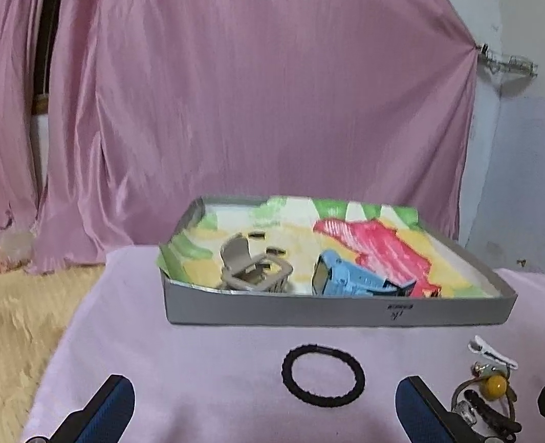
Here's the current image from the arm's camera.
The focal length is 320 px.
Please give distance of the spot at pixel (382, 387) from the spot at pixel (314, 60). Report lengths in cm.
About 103 cm

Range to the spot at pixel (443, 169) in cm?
About 112 cm

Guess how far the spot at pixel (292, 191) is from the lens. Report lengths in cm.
About 106 cm

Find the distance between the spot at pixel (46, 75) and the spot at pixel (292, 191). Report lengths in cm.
About 110 cm

